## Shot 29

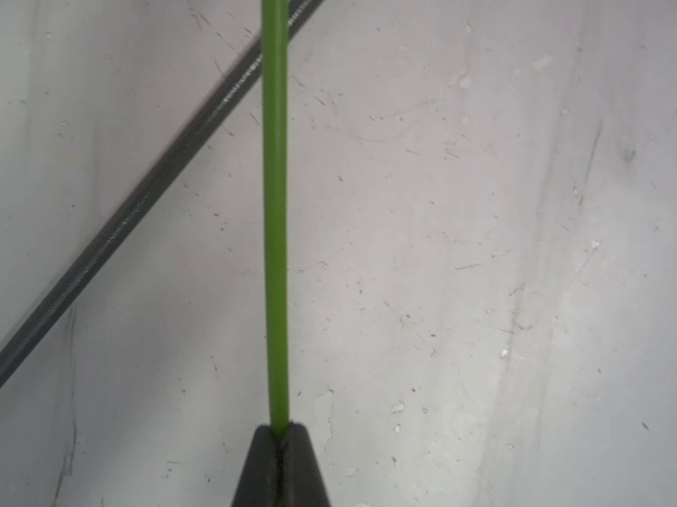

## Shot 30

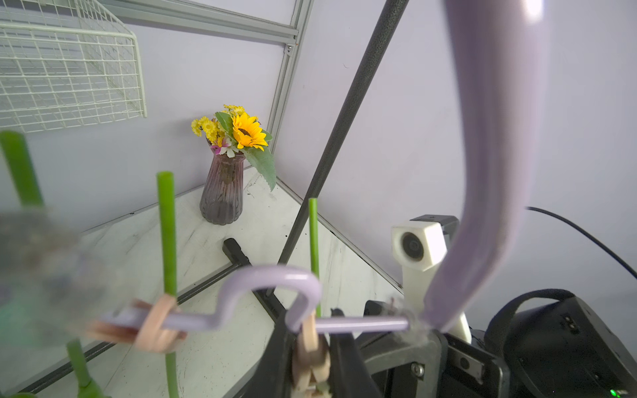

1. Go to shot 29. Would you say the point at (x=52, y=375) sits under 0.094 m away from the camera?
No
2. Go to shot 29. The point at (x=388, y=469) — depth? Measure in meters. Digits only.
0.213
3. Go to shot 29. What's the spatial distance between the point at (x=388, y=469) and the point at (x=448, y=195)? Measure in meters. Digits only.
0.134
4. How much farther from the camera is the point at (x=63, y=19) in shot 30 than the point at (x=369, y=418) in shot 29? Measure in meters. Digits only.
0.068
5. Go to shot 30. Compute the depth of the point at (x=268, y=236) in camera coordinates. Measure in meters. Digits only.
0.602
